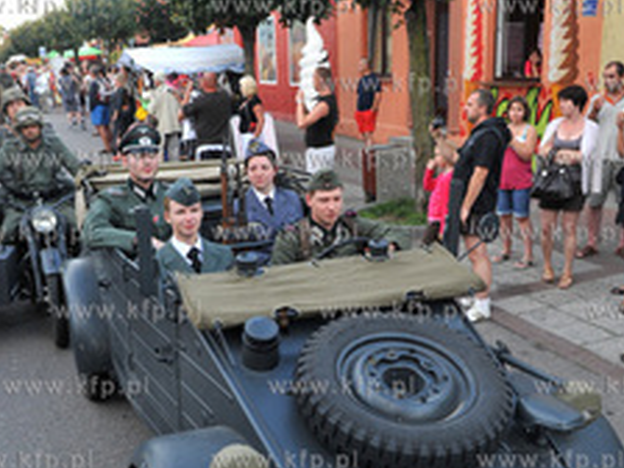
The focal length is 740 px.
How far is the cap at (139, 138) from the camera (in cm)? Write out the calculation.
Edges: (120, 142), (160, 142)
Real size: about 21.8 cm
Size in the image = 160 - 120 = 40 px
Depth = focal length * real size / size in the image = 740 * 21.8 / 40 = 403.3 cm
